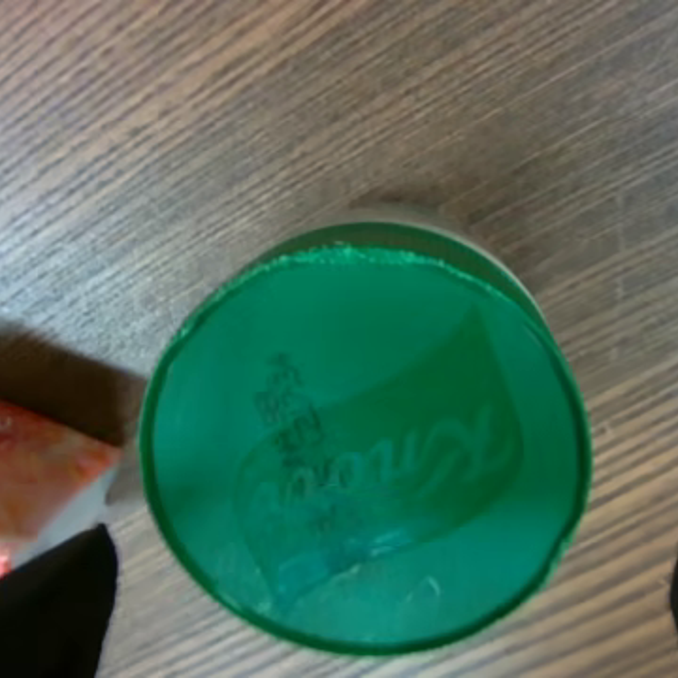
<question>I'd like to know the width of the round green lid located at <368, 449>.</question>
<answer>6.6 cm.</answer>
